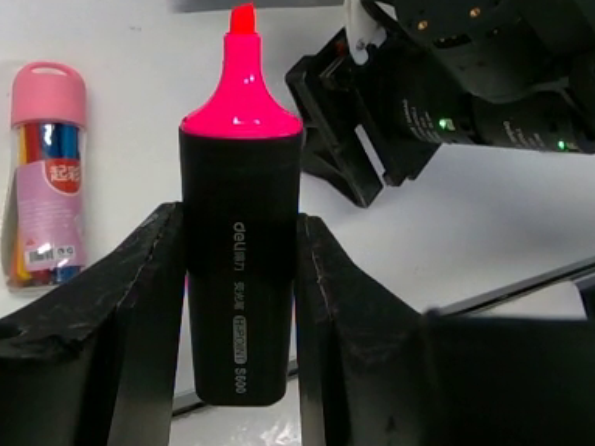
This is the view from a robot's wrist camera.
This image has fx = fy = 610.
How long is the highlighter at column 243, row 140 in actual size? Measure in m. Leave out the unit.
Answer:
0.097
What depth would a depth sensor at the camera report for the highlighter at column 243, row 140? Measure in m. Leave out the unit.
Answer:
0.127
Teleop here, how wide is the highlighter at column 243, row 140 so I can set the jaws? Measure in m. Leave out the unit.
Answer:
0.026
